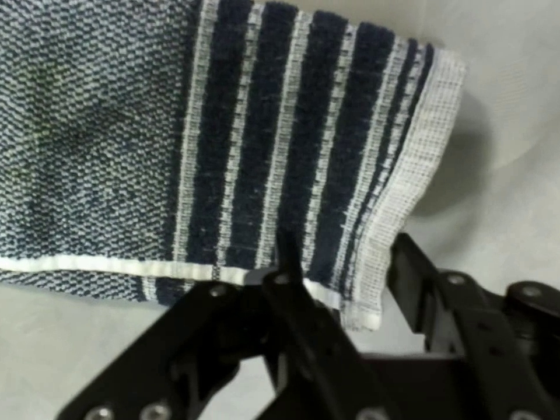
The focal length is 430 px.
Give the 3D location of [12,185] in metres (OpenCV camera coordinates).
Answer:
(-0.123, -0.011, 0.194)

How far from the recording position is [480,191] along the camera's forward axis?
214 mm

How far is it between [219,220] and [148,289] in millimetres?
56

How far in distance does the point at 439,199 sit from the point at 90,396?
0.181 meters

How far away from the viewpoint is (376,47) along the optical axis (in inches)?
6.67

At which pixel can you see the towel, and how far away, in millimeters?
[87,146], 188 millimeters

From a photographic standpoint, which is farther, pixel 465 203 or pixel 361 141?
pixel 465 203

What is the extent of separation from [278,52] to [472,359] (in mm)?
132

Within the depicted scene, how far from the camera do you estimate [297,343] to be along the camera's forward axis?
9.1 centimetres

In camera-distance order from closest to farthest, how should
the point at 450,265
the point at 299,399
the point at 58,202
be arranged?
the point at 299,399
the point at 58,202
the point at 450,265

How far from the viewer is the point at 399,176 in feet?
0.576

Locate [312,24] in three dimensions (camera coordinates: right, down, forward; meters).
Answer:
(0.013, -0.074, 0.172)

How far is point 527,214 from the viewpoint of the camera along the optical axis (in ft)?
0.717

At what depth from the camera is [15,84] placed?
0.597 feet

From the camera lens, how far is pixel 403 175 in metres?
0.176

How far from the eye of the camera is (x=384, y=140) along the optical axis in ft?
0.576

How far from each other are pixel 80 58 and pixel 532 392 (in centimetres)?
18.9

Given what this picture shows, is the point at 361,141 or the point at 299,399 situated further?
the point at 361,141
